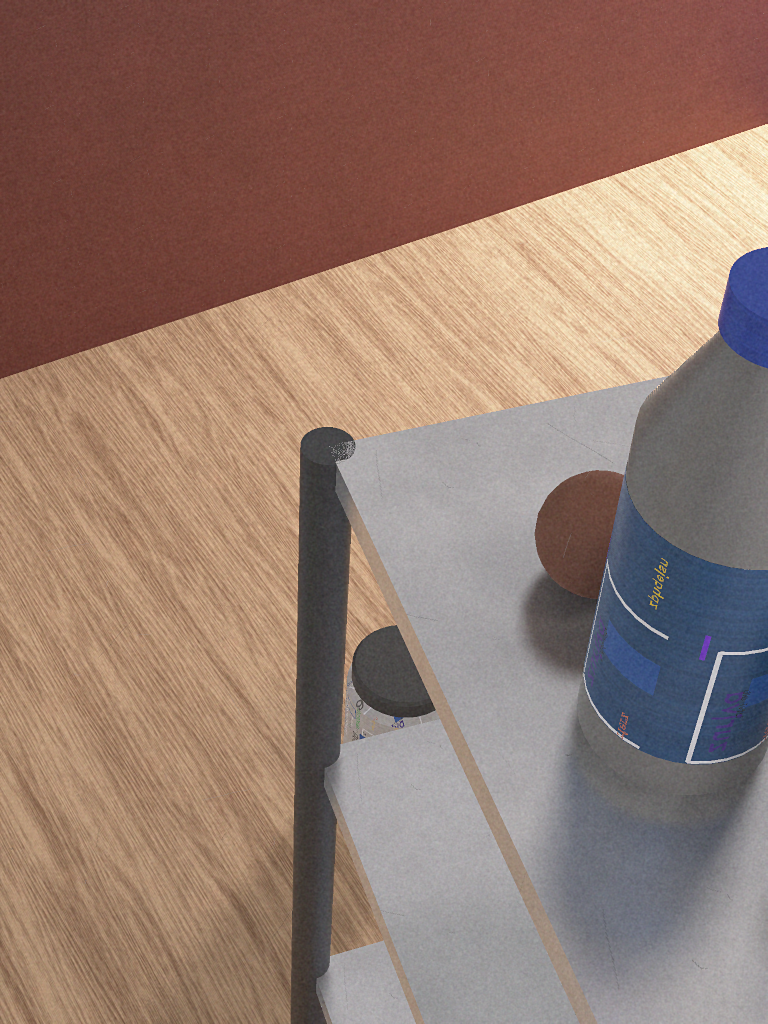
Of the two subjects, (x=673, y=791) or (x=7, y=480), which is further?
(x=7, y=480)

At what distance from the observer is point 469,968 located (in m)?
0.627

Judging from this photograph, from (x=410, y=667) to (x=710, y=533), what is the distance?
2.152ft

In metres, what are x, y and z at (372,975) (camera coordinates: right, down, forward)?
(-0.006, 0.226, 0.814)

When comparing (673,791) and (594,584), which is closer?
(673,791)

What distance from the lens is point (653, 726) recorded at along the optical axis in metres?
0.458

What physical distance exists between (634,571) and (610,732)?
63mm

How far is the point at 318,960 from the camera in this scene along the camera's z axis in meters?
0.800

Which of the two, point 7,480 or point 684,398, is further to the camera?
point 7,480

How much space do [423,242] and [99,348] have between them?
323mm

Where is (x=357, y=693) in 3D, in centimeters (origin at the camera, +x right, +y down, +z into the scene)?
(-1.7, 11.4, 104.8)

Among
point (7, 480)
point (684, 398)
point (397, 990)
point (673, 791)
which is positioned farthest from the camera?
point (7, 480)

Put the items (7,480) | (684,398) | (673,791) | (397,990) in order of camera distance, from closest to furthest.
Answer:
(684,398) → (673,791) → (397,990) → (7,480)

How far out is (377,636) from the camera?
1065 millimetres

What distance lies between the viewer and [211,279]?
1.436m

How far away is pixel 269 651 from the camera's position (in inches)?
47.00

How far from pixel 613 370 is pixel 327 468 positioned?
89.6 centimetres

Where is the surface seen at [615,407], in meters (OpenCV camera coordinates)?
(0.082, -0.037, 0.589)

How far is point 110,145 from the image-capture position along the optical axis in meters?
1.289

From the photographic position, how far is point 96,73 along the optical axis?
1241 millimetres

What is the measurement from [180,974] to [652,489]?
69.6cm

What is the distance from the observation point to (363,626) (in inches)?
47.81

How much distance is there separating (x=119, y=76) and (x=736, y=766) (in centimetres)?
92.7
